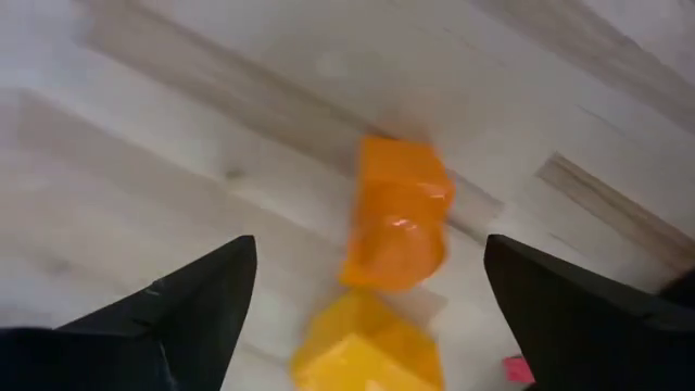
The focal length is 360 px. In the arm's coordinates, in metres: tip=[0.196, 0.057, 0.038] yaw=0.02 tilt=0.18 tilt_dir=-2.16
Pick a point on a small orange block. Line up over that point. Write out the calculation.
Small orange block: pixel (396, 222)
Where the gripper would land: (380, 252)
Offset right in the picture: about 0.005 m
Offset up in the picture: about 0.011 m
Picture right, in the arm's axes = (cos(yaw), sin(yaw)) = (cos(0.02), sin(0.02)) = (1.000, 0.020)
Picture up, in the arm's axes = (-sin(yaw), cos(yaw)) = (-0.020, 1.000)
Move = offset right * picture right + offset up * picture up = 0.005 * (1.000, 0.020) + 0.011 * (-0.020, 1.000) = (0.005, 0.011) m
Target = tip + move = (0.196, 0.057) + (0.005, 0.011) = (0.201, 0.068) m
Length of the move = sqrt(0.005^2 + 0.011^2) = 0.012 m
Lined up to begin with (within 0.02 m)? 0.012 < 0.02, so yes
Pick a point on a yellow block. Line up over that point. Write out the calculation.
Yellow block: pixel (364, 353)
Where the gripper would land: (380, 252)
Offset right in the picture: about -0.003 m
Offset up in the picture: about -0.073 m
Picture right, in the arm's axes = (cos(yaw), sin(yaw)) = (cos(0.02), sin(0.02)) = (1.000, 0.020)
Picture up, in the arm's axes = (-sin(yaw), cos(yaw)) = (-0.020, 1.000)
Move = offset right * picture right + offset up * picture up = -0.003 * (1.000, 0.020) + (-0.073) * (-0.020, 1.000) = (-0.002, -0.073) m
Target = tip + move = (0.196, 0.057) + (-0.002, -0.073) = (0.194, -0.016) m
Length of the move = sqrt((-0.002)^2 + (-0.073)^2) = 0.073 m
Lined up to begin with (within 0.02 m)? 0.073 >= 0.02, so no
